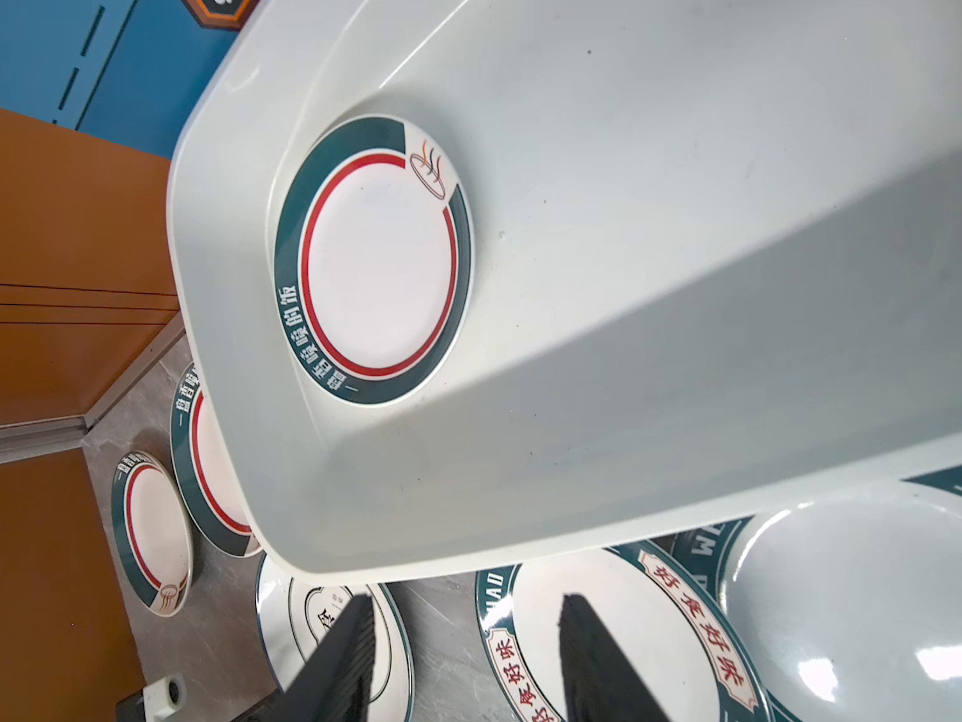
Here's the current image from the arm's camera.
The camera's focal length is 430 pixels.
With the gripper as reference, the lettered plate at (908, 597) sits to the right.
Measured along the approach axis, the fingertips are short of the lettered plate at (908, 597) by 3 inches.
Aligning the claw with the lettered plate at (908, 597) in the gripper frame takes 8 inches right and 4 inches down.
